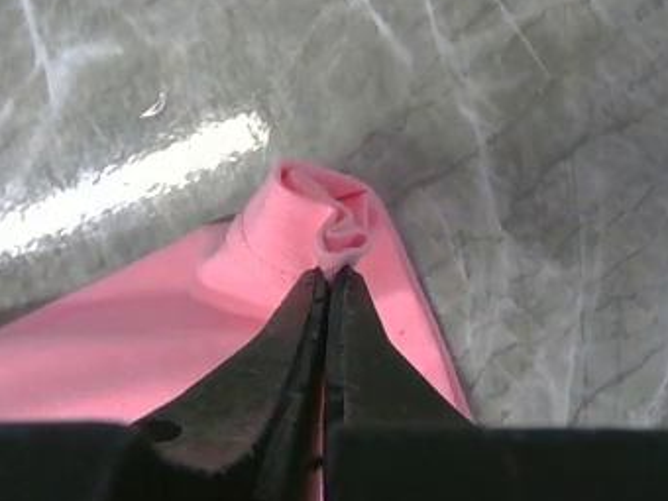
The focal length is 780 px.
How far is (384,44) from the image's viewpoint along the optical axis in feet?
0.592

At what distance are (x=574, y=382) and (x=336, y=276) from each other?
0.083 metres

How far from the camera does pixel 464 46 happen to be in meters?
0.177

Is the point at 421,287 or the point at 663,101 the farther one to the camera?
the point at 421,287

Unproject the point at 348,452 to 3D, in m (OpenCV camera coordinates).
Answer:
(0.001, 0.009, 0.034)

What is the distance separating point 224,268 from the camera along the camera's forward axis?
18.4 centimetres

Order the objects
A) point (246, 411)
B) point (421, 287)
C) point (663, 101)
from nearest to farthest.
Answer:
point (246, 411), point (663, 101), point (421, 287)

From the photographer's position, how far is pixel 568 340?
19.1cm

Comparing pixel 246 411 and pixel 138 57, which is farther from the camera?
pixel 138 57

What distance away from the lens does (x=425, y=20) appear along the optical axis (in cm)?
17.7

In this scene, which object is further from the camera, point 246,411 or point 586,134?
point 586,134

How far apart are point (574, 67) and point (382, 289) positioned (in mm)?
70

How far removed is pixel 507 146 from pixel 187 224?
83mm

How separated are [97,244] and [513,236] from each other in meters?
0.108

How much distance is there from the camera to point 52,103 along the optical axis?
0.199m

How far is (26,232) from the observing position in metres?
0.209

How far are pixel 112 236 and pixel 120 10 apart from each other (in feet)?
0.191

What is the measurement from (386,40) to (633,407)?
10.9 centimetres

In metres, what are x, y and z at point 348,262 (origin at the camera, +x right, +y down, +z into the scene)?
(0.003, 0.002, 0.159)

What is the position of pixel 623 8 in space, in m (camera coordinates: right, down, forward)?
(0.066, -0.055, 0.169)

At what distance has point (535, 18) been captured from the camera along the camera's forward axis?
0.173 meters

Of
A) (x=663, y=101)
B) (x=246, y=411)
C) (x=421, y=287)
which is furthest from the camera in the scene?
(x=421, y=287)

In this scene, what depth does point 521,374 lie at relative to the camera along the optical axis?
0.195 m
